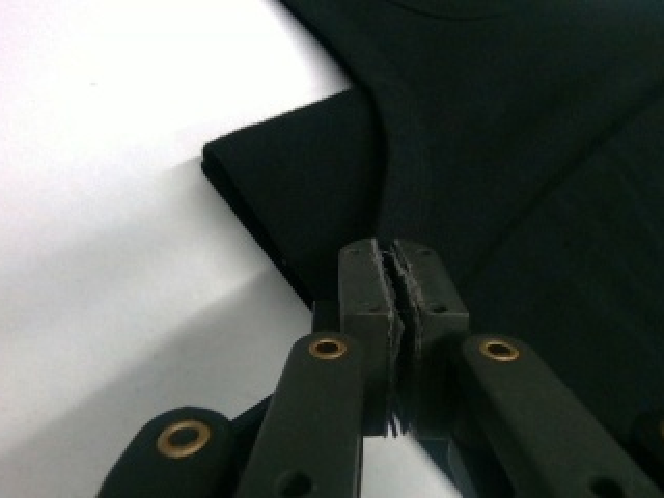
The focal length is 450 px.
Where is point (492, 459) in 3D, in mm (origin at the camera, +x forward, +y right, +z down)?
(60, 22, 29)

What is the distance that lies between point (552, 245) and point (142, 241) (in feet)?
0.479

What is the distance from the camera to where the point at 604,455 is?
49 mm

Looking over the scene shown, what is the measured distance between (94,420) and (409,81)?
16.9 centimetres

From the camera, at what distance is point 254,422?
6.5 cm

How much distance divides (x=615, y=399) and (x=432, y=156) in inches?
4.19

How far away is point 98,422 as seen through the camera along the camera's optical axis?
0.356 ft

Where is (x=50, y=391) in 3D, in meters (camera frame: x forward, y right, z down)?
(0.109, -0.067, 0.034)

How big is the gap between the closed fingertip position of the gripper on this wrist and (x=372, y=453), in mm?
49

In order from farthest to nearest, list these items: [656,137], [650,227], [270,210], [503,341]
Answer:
[656,137]
[650,227]
[270,210]
[503,341]

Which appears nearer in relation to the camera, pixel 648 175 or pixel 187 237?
pixel 187 237

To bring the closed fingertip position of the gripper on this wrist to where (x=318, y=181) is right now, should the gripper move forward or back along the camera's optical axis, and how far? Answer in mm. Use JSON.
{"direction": "forward", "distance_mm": 38}

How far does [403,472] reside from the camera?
0.122 m

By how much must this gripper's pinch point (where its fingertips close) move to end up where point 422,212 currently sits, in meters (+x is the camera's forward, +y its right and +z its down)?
(0.044, 0.019, -0.020)

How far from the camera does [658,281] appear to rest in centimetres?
18.2

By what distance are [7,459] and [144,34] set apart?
143mm

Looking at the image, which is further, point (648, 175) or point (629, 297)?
point (648, 175)

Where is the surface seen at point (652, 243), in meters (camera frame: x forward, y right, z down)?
(0.191, 0.140, -0.002)

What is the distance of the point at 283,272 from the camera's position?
0.440ft

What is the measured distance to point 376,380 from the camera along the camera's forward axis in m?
0.077

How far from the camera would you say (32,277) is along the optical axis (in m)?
0.119

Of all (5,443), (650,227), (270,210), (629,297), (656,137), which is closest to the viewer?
(5,443)

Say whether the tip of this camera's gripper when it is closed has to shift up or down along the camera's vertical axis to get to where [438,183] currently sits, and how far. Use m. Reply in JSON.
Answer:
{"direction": "up", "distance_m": 0.032}

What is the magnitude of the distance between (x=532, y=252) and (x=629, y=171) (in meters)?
0.087

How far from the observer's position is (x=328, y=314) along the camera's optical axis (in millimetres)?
89

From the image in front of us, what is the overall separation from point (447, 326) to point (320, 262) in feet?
0.191

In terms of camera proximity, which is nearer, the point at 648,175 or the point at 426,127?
the point at 426,127
